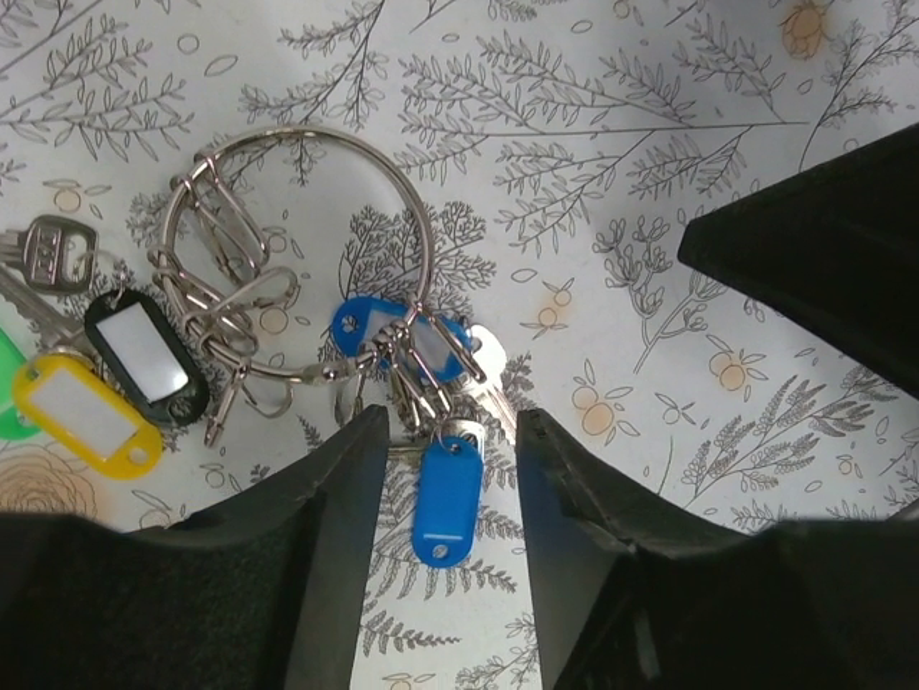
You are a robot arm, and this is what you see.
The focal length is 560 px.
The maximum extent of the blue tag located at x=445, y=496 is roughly 5.0 cm.
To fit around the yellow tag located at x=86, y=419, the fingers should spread 2.3 cm.
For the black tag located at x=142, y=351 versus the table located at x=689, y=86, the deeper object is the table.
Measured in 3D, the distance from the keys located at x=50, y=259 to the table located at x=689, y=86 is 22.7 cm.
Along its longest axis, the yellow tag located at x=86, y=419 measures 4.9 cm.
